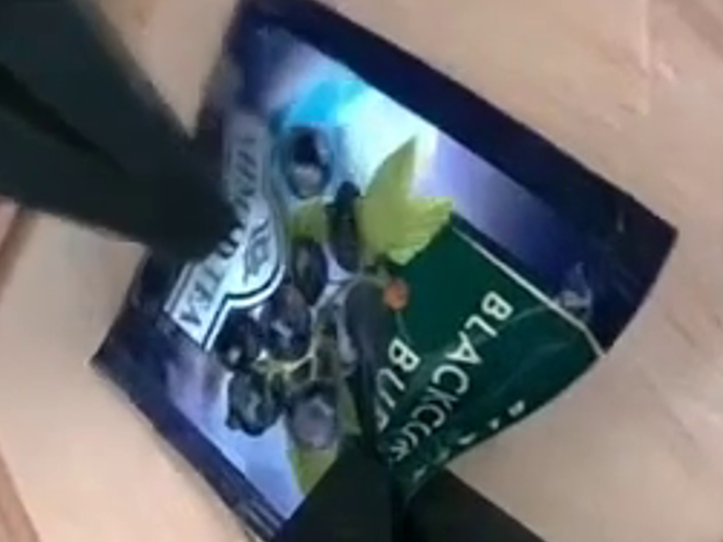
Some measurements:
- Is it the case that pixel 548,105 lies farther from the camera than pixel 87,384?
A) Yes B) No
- B) No
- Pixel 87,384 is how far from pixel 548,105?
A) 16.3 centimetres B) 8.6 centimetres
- B) 8.6 centimetres
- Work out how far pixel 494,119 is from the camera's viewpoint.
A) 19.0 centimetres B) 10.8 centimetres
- B) 10.8 centimetres
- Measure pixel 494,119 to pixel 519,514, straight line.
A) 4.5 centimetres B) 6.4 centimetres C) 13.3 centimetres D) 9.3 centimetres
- A) 4.5 centimetres
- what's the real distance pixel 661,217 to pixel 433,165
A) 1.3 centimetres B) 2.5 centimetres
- B) 2.5 centimetres
